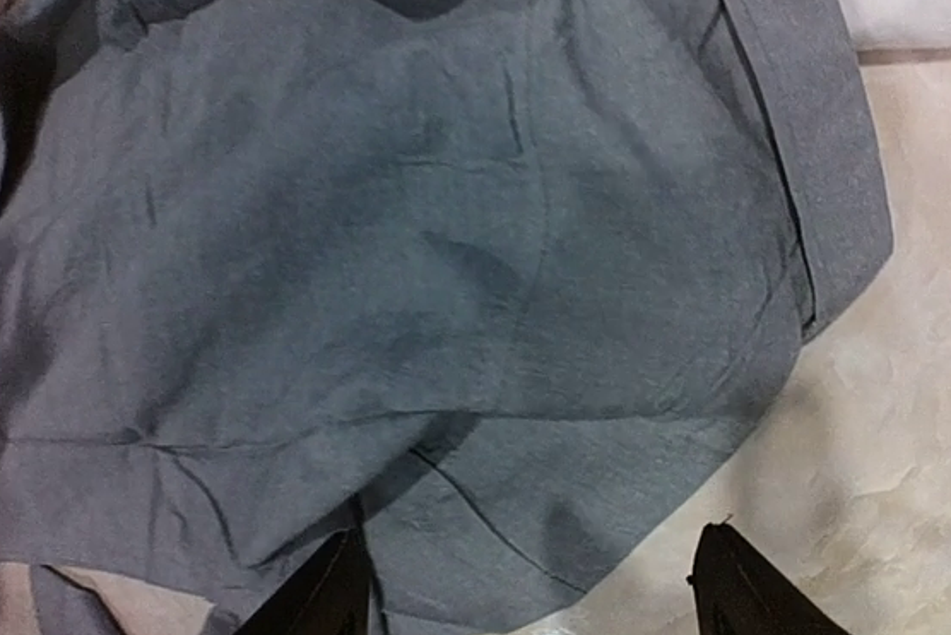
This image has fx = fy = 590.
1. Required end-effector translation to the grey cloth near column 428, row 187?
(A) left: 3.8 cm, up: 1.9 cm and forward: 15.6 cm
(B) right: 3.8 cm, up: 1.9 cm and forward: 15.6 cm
(A)
